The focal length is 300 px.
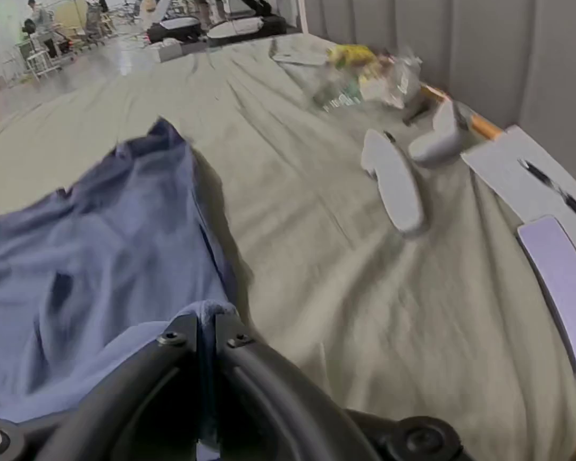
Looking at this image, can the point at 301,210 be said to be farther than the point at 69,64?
No

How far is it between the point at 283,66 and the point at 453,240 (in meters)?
0.553

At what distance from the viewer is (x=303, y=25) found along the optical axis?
89.7 centimetres

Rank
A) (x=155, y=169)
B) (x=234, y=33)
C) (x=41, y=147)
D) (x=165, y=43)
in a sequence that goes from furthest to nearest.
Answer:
1. (x=165, y=43)
2. (x=234, y=33)
3. (x=41, y=147)
4. (x=155, y=169)

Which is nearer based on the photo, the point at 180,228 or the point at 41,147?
the point at 180,228

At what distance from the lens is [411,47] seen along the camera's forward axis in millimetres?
521

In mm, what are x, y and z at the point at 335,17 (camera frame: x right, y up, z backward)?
(170, 577, -706)

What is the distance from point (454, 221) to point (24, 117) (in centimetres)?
106.5

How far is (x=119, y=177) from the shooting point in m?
0.335

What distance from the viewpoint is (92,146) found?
43.5cm

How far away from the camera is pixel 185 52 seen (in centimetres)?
283.7

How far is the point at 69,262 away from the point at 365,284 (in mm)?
286

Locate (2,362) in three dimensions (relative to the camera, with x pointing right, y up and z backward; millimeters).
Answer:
(-244, -137, -173)

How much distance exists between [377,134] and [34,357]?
412 mm

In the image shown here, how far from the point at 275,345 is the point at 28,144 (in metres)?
0.672

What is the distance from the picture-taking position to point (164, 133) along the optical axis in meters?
0.393

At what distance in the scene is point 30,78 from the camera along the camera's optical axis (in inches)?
137.36

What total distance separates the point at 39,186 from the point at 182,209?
0.950 ft

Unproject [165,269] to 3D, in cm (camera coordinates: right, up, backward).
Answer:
(-10.1, -3.5, -23.9)

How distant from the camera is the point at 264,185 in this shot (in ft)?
1.131

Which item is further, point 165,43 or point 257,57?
point 165,43

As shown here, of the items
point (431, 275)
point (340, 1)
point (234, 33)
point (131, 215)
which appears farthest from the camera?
point (234, 33)

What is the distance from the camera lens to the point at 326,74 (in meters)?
0.572
